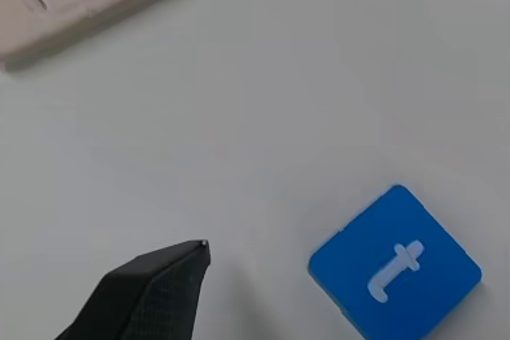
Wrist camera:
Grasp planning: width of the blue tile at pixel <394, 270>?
3.1 centimetres
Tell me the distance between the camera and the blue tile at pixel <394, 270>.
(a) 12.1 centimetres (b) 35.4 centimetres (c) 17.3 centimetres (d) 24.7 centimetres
a
